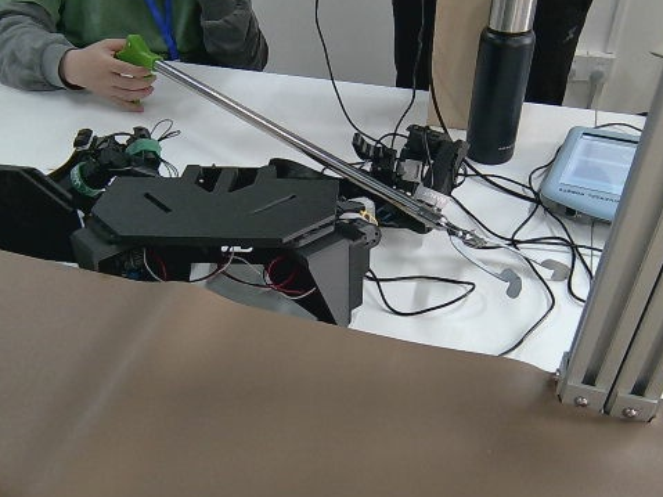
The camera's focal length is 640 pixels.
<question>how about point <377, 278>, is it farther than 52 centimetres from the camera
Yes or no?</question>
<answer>yes</answer>
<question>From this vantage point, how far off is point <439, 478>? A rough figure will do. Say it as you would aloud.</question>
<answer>forty-two centimetres</answer>
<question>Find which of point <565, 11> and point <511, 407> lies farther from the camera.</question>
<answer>point <565, 11></answer>
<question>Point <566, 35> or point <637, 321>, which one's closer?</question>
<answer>point <637, 321></answer>
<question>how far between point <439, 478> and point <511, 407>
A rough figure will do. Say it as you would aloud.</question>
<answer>eight centimetres</answer>
